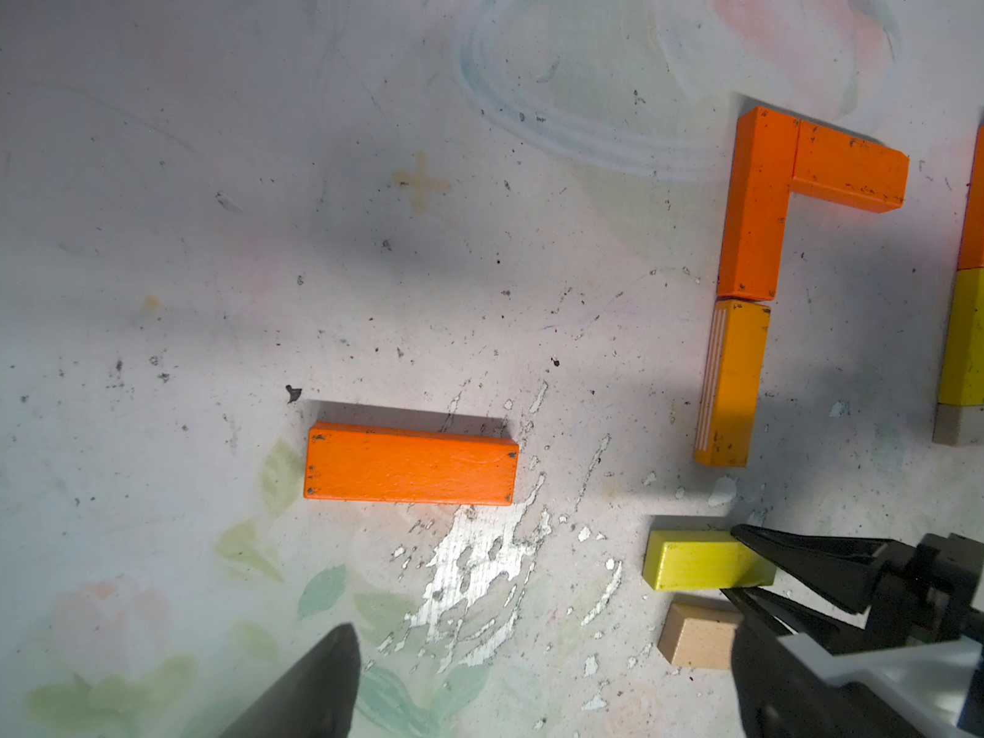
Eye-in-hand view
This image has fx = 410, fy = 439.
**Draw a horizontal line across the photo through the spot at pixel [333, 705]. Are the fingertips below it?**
No.

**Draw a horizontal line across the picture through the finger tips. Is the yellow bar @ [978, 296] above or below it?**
The yellow bar @ [978, 296] appears above the finger tips in the picture.

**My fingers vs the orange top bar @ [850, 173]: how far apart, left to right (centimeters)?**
From here, 17.3 cm right.

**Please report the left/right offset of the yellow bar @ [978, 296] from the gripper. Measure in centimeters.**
29.6 cm right to line up with the yellow bar @ [978, 296].

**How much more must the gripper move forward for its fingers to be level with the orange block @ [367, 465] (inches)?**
3.2 in ahead.

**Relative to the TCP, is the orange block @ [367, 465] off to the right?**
No.

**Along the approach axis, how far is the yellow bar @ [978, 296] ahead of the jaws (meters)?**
0.218 m ahead.

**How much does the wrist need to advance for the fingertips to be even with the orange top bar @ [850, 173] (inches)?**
Still 7.8 in.

